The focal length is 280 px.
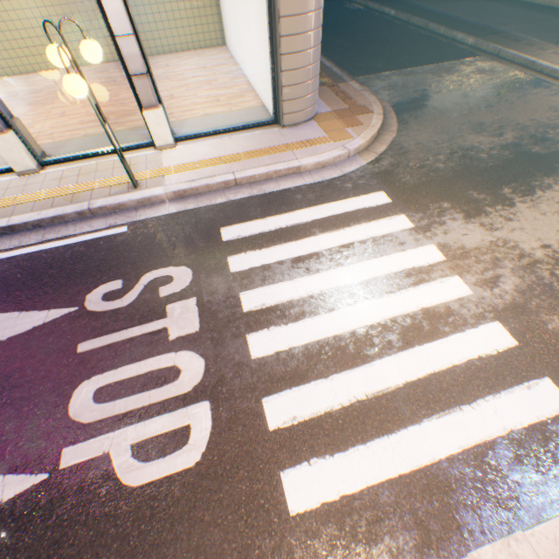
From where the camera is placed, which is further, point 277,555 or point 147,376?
point 147,376

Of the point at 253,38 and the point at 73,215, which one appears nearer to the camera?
the point at 73,215

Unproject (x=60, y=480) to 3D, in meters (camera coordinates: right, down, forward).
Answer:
(-2.19, 2.02, 2.80)

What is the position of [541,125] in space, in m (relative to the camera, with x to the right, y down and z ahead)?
(6.25, -3.67, 6.66)

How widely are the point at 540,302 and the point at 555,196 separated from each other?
267 cm

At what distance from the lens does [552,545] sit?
235 centimetres

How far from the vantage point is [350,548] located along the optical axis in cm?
241

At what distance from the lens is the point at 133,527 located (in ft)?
8.39

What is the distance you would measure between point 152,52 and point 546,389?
14.7 m

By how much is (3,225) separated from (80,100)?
5777 mm

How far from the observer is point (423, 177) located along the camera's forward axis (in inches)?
221

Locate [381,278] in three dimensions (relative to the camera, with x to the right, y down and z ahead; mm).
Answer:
(1507, -19, 4141)

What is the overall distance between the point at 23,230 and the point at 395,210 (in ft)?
22.3

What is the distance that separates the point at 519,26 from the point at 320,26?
11.3 metres

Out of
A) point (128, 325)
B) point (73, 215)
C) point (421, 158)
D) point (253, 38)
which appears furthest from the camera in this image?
point (253, 38)

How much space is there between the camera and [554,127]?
6.59m

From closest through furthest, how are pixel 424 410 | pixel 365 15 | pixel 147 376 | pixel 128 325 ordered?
pixel 424 410
pixel 147 376
pixel 128 325
pixel 365 15

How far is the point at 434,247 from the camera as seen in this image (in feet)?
14.6

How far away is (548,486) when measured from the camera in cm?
259

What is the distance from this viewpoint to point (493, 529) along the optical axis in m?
2.44

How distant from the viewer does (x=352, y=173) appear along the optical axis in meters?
5.82

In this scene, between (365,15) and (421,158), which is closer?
(421,158)

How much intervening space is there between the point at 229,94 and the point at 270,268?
262 inches
